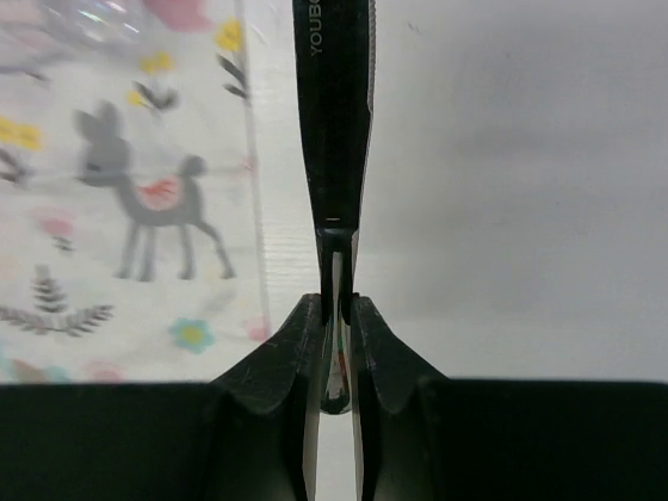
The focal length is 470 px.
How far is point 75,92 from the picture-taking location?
24.3 cm

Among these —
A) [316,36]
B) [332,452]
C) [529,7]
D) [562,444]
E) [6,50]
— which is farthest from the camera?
[332,452]

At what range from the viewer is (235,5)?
224 millimetres

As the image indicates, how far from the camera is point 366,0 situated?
3.42 inches

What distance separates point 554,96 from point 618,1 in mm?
48

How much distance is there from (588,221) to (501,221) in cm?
4.6

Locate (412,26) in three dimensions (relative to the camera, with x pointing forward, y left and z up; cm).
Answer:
(22.3, -3.8, 10.8)

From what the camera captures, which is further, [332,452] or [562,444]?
[332,452]

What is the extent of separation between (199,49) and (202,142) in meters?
0.046

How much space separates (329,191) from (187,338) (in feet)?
0.683

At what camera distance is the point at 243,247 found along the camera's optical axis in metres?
0.267

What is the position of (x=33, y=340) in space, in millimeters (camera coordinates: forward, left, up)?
(297, 191, -57)

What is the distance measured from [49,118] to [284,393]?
24.5cm

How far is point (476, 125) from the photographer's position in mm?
236

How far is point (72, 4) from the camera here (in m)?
0.228

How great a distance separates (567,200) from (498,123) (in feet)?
0.186

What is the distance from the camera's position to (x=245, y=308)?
28.0 centimetres

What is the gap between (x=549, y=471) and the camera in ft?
0.097

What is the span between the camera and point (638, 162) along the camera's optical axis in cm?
23.7

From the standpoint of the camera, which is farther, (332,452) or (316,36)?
(332,452)

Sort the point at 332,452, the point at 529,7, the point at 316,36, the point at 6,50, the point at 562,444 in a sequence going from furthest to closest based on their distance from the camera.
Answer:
the point at 332,452 → the point at 6,50 → the point at 529,7 → the point at 316,36 → the point at 562,444

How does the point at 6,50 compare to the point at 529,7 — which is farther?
the point at 6,50

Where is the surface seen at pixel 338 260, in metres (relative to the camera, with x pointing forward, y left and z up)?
(0.127, -0.001, -0.003)
